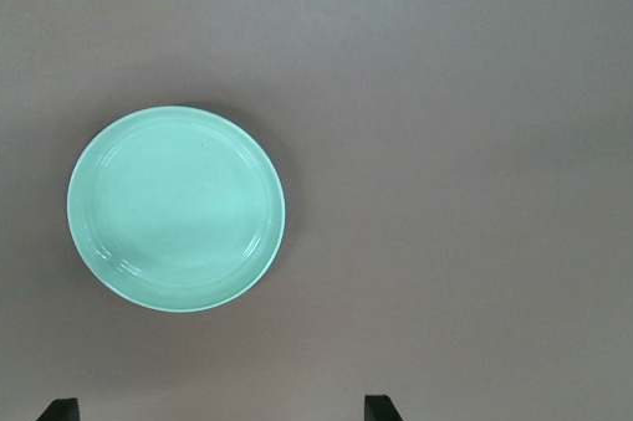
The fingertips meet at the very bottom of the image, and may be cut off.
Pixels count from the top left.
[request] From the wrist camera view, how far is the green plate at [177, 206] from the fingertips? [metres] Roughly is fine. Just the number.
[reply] 0.31
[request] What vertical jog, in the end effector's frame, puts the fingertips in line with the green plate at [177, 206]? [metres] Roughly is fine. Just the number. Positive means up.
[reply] 0.05
